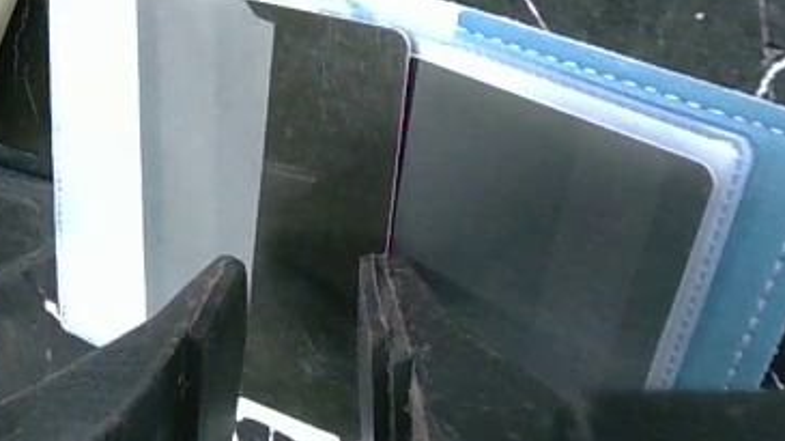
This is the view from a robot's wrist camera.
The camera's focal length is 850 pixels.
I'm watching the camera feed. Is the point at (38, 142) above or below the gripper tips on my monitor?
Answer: above
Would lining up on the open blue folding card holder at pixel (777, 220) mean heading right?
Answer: yes
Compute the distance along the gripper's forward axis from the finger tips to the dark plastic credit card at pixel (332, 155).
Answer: 14 mm
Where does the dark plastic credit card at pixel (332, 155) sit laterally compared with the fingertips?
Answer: right 6 mm
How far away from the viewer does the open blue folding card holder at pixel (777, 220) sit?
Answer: 110 mm
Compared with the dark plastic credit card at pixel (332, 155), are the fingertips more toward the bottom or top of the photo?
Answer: bottom
